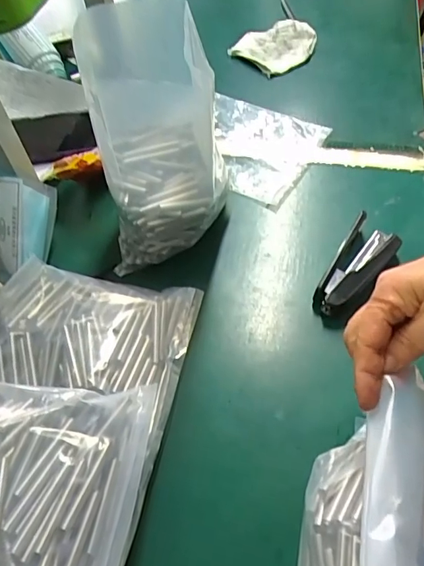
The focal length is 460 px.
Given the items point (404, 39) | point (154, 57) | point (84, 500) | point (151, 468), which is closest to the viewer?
point (84, 500)

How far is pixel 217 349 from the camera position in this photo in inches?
17.45

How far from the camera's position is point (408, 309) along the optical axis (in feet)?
0.881

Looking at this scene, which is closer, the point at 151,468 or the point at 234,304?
the point at 151,468

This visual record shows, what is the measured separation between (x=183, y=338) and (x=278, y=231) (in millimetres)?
167

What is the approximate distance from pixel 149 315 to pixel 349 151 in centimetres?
32.8

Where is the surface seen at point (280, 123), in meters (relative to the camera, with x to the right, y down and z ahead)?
(0.091, -0.211, 0.606)

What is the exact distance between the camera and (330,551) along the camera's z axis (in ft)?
0.918

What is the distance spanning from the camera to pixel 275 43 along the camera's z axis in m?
0.715

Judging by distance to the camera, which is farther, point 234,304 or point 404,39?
point 404,39

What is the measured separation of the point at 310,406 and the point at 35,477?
9.02 inches

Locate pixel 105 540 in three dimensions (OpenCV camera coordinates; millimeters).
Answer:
(-69, 168, 305)

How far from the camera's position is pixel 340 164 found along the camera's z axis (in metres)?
0.565

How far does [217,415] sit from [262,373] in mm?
58

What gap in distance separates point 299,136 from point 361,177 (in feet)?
0.322

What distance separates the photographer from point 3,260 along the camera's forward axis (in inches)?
18.55

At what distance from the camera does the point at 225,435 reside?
1.302 ft

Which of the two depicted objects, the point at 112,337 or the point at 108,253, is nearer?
the point at 112,337

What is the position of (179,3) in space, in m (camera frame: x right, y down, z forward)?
(-0.027, -0.229, 0.375)

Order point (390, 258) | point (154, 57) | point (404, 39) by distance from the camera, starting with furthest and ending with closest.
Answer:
point (404, 39) → point (390, 258) → point (154, 57)

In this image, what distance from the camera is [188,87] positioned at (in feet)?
1.439

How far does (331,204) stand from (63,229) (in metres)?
0.323

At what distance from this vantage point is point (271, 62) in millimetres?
678
